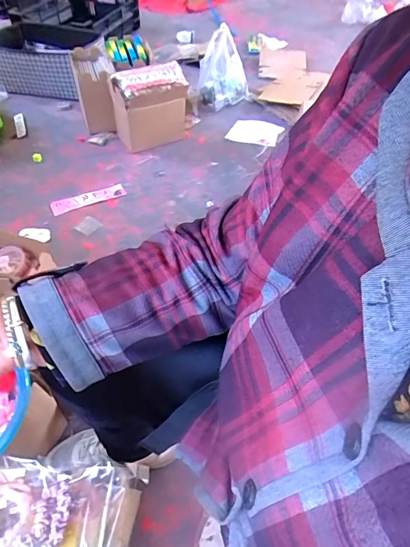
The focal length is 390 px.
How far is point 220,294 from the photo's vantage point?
0.384 meters

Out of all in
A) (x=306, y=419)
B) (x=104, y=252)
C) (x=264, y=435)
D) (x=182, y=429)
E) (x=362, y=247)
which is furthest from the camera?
(x=104, y=252)

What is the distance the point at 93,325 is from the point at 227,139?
1.359 metres

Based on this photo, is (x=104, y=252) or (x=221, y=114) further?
(x=221, y=114)

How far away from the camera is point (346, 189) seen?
0.227 m

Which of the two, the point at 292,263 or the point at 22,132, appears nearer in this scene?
the point at 292,263

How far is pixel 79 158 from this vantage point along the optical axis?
1398mm

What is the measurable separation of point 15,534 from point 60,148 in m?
1.238

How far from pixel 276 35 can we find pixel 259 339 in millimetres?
2566

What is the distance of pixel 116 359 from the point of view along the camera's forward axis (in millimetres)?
371

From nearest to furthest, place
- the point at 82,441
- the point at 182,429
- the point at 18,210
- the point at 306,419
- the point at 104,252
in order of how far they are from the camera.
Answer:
1. the point at 306,419
2. the point at 182,429
3. the point at 82,441
4. the point at 104,252
5. the point at 18,210

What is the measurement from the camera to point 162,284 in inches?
14.31

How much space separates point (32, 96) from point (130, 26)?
2.617 ft

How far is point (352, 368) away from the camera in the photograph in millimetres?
207

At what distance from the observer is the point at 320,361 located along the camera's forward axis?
22.0cm

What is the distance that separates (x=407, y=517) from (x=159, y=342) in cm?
25.0

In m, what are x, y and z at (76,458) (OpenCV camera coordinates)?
(-0.233, 0.336, 0.707)

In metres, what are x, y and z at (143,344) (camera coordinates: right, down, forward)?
(-0.059, 0.068, 0.372)

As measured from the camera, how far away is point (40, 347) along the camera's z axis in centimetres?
33.5

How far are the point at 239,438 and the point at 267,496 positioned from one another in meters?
0.045

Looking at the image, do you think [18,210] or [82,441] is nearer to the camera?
[82,441]

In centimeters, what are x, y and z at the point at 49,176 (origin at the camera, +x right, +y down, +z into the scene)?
(-53.7, -33.5, 134.3)

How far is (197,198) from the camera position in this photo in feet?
4.254
